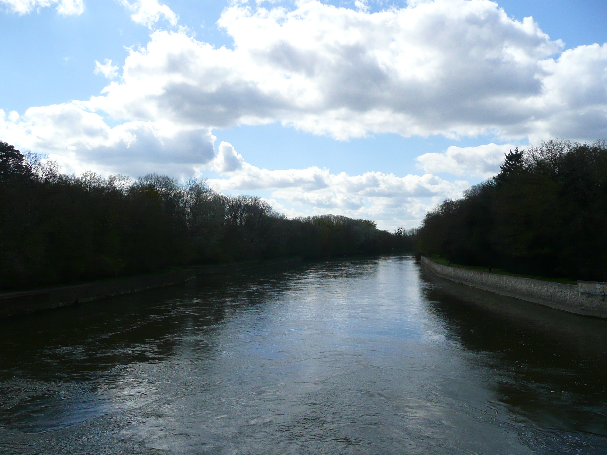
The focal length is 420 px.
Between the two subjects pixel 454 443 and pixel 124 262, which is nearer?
pixel 454 443

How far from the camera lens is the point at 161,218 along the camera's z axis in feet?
146

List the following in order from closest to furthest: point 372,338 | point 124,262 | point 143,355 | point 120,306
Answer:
point 143,355
point 372,338
point 120,306
point 124,262

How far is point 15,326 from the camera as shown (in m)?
19.9

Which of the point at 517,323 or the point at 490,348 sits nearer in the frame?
the point at 490,348

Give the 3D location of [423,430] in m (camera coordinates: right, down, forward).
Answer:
(2.47, 4.21, 8.79)

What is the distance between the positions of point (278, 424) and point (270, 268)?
198ft

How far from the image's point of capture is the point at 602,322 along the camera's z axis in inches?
803

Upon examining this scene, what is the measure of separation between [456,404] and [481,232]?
123 feet

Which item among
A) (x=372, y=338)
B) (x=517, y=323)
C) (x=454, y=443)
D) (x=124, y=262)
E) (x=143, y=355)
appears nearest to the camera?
(x=454, y=443)

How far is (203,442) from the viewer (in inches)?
322

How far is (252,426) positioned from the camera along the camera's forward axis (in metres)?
8.93

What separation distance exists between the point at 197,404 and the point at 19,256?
2023 centimetres

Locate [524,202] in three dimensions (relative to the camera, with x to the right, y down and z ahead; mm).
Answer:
(16499, -1870, 31856)

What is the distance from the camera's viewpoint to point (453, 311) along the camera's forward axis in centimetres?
2565

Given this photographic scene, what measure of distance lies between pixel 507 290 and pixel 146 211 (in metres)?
33.3

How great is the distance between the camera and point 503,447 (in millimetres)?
8133

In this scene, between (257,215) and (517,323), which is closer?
(517,323)

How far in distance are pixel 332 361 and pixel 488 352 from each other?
6101 millimetres

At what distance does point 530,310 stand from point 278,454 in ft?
72.5

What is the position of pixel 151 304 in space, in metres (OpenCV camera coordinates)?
(-10.27, 5.21, 28.24)

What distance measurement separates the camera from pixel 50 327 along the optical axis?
1997cm

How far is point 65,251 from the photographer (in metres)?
29.1
